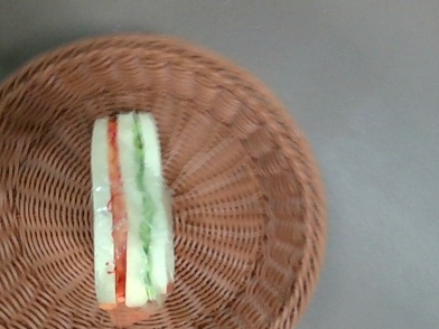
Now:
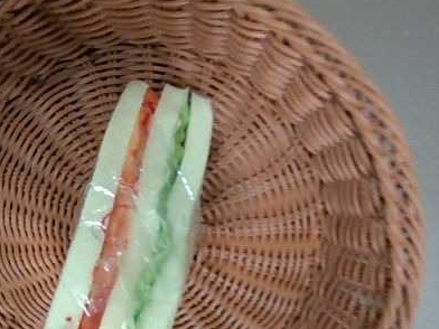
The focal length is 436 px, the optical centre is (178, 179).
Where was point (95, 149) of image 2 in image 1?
[88, 173]
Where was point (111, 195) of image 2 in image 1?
[107, 190]
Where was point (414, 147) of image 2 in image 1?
[294, 96]
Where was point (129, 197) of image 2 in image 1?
[118, 188]
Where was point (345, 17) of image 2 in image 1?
[216, 31]
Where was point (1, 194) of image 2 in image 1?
[36, 227]
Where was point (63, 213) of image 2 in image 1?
[82, 225]
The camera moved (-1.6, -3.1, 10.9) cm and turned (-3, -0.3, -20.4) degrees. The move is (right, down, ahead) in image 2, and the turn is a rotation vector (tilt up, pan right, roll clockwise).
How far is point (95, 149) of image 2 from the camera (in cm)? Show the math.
In image 1: (88, 173)
Lens distortion: small
With the camera's turn undone = (88, 173) rotated by (3, 0.3, 20.4) degrees = (102, 120)
Shift in y = 120 − 149 = -29 px
Pixels from centre = 120 − 179 = -59 px
Depth = (focal length × move down − pixels from centre × move ahead) / shift = (436 × (-3.1) − (-59) × 10.9) / (-29) = (-1351.6 − (-643.1)) / (-29) = -708.5 / (-29) = 24.4 cm
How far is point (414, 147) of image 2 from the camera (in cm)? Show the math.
In image 1: (294, 96)
Lens distortion: small
With the camera's turn undone = (294, 96) rotated by (3, 0.3, 20.4) degrees = (323, 119)
Shift in x = 323 − 414 = -91 px
Pixels from centre = 323 − 178 = 145 px
Depth = (focal length × move right − pixels from centre × move ahead) / shift = (436 × (-1.6) − 145 × 10.9) / (-91) = (-697.6 − 1580.5) / (-91) = -2278.1 / (-91) = 25.0 cm
